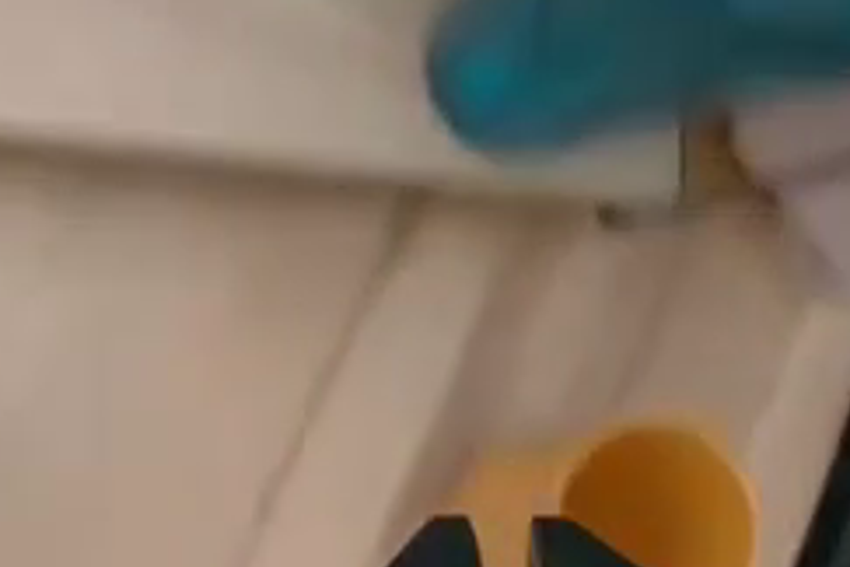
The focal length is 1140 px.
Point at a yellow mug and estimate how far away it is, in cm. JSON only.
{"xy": [645, 477], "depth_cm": 39.7}
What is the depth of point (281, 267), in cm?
41.3
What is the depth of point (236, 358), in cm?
40.5
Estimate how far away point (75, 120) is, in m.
0.34
